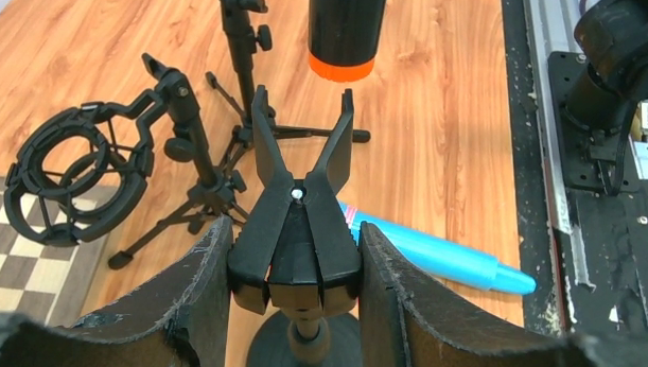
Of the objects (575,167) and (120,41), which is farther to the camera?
(120,41)

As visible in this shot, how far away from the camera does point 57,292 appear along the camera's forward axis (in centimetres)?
38.9

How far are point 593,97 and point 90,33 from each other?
622mm

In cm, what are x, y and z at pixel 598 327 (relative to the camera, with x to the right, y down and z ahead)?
(23.6, 12.4, 40.4)

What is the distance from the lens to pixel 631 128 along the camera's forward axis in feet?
1.724

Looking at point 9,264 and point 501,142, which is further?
point 501,142

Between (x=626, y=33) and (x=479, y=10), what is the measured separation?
255mm

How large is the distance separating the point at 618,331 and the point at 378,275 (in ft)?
1.331

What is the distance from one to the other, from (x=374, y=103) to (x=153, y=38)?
31.3 centimetres

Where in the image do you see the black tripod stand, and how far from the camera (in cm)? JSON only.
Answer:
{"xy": [247, 35], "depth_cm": 37.4}

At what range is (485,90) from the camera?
1.824 feet

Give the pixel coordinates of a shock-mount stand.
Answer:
(77, 173)

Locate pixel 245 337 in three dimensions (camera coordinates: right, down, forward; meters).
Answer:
(-0.010, 0.020, 0.060)

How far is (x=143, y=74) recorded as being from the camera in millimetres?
567

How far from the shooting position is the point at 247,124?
1.538ft

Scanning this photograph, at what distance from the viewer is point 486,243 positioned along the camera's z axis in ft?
1.471

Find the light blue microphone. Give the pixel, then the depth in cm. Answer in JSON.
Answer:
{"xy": [438, 252], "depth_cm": 40.8}

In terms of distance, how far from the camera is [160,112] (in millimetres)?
291

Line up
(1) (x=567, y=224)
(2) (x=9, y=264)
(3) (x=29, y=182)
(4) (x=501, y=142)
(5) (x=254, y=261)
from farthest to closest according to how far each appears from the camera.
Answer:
1. (4) (x=501, y=142)
2. (1) (x=567, y=224)
3. (2) (x=9, y=264)
4. (3) (x=29, y=182)
5. (5) (x=254, y=261)

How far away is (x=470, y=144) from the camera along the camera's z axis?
20.16 inches
